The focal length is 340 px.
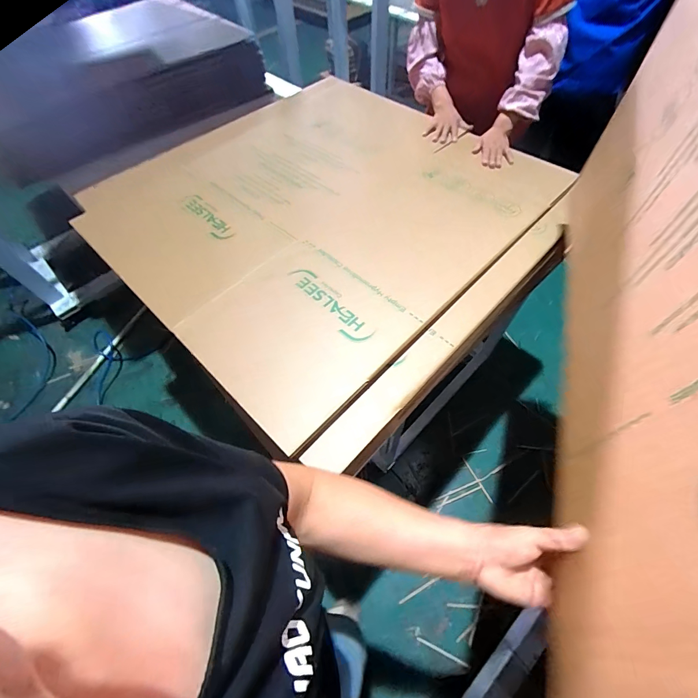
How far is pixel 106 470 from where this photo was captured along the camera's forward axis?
18.5cm

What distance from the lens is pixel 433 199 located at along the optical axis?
978mm

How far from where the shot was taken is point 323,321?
74.2 cm

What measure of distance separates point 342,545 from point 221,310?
55.7 cm

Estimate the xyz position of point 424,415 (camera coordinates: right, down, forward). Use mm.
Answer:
(311, 271, 1405)

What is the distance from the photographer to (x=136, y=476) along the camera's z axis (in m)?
0.194

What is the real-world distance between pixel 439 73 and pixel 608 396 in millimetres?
1347

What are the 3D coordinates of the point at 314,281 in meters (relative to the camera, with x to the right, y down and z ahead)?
(-0.081, -0.156, 0.791)

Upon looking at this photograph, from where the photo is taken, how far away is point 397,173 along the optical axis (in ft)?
3.407

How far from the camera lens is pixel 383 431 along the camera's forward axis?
645 mm

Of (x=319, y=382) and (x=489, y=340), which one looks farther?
(x=489, y=340)

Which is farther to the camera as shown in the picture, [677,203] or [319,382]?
[319,382]

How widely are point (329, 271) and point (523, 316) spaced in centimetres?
121.0

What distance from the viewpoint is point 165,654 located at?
0.540ft

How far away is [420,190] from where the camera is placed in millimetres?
999

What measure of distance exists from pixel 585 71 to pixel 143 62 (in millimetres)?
1776

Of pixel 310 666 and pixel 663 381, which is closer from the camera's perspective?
pixel 310 666

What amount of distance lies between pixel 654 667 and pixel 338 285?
0.704 metres

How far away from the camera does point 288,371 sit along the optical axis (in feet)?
2.308

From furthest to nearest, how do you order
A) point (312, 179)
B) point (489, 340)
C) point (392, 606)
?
point (489, 340), point (392, 606), point (312, 179)

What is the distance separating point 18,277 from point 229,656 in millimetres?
2227

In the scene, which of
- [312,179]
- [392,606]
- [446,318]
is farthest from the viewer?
[392,606]

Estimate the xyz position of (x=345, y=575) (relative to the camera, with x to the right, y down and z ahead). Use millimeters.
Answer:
(-14, 858, 1303)
